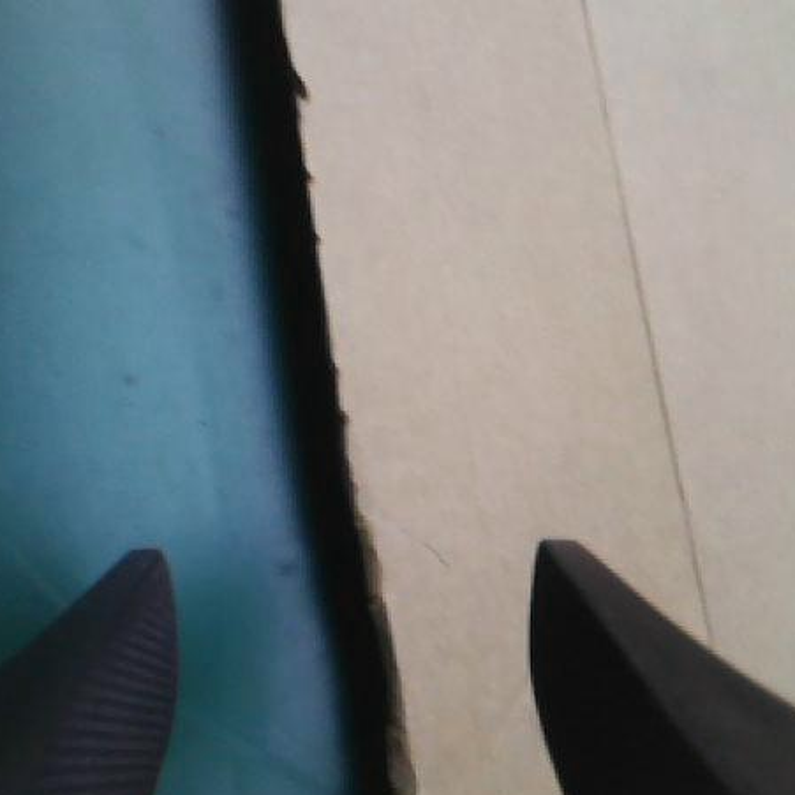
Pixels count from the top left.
**Question:** Determine the lateral and vertical displacement of the end effector required to align it with the box @ (531,265) in the end effector's frame. (in inches) A rough figure will do. Say it as you would aloud.
**Answer:** Right: two inches, up: one inch.

**Question:** How far past the fingertips, in the pointing direction, is the box @ (531,265) in inches? A rough figure will do. Say it as you would aloud.
**Answer:** Five inches.

